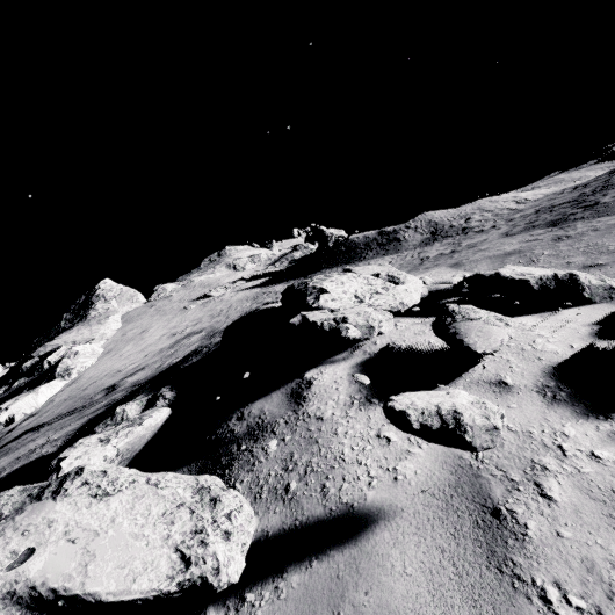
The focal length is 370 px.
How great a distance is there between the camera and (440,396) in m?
2.30

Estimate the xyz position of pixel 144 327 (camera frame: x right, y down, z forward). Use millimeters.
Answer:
(-14831, 1820, 34545)

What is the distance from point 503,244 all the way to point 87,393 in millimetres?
20681

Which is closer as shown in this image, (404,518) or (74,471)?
(74,471)

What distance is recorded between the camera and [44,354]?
114 feet

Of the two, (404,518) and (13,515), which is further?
(404,518)

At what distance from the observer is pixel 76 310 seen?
5181 centimetres

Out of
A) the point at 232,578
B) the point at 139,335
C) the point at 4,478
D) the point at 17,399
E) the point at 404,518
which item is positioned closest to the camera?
the point at 232,578

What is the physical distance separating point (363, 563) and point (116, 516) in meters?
1.33

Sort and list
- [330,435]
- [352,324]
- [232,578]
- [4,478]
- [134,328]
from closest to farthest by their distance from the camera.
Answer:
[232,578]
[330,435]
[352,324]
[4,478]
[134,328]

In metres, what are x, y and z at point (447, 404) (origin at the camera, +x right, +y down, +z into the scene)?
(0.84, 0.58, 2.20)

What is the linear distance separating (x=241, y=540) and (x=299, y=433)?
200 centimetres

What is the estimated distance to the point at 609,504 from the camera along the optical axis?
1.93 meters

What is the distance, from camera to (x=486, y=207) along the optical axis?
30204 millimetres

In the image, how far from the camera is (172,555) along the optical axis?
56.1 inches

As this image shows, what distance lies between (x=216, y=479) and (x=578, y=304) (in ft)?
15.8

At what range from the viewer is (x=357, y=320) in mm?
3555

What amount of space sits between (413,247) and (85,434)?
24.3 meters

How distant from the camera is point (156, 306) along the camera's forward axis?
144 ft

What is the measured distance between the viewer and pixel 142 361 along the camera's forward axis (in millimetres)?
23225

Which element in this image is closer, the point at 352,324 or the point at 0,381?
the point at 352,324

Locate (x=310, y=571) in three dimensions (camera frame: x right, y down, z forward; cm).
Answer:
(2, 152, 218)

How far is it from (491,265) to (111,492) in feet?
29.0
